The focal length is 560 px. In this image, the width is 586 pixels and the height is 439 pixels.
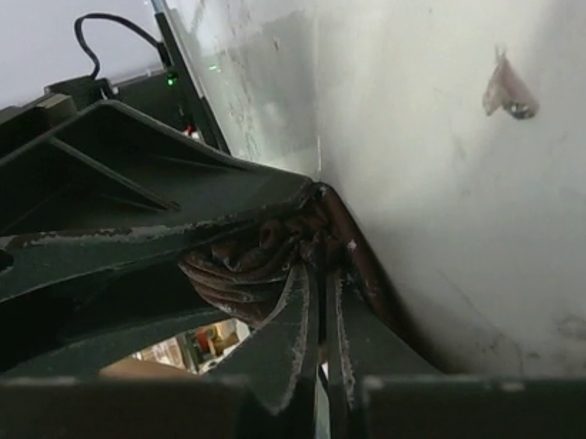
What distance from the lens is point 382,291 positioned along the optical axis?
0.422 feet

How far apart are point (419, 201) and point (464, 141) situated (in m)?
0.023

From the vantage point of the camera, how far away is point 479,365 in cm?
9.2

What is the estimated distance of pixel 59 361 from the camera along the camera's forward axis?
16.5 centimetres

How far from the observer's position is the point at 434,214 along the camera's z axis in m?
0.087

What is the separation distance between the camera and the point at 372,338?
0.095 m

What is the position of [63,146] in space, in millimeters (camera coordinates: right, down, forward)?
(-67, -22, 167)

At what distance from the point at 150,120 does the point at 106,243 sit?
5.2 centimetres

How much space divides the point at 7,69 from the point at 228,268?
81.3cm

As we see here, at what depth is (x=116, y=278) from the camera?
18.2 centimetres

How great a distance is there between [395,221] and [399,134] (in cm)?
2.3

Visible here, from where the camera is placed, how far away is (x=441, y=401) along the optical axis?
0.033 m

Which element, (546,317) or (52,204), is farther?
(52,204)

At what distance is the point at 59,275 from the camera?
14.8cm

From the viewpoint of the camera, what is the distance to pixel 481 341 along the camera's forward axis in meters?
0.087

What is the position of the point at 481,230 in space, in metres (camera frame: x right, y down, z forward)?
(0.025, 0.001, 0.074)

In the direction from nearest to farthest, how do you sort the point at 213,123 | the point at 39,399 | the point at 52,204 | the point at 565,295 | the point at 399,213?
the point at 39,399, the point at 565,295, the point at 399,213, the point at 52,204, the point at 213,123

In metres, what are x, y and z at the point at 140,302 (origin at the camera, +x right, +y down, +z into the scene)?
(-0.046, 0.025, 0.173)

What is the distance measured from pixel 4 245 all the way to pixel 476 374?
0.113 metres

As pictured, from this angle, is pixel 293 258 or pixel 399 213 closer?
pixel 399 213

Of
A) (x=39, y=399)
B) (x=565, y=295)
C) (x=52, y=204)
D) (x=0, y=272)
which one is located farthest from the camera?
(x=52, y=204)

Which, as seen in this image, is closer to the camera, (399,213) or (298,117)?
(399,213)
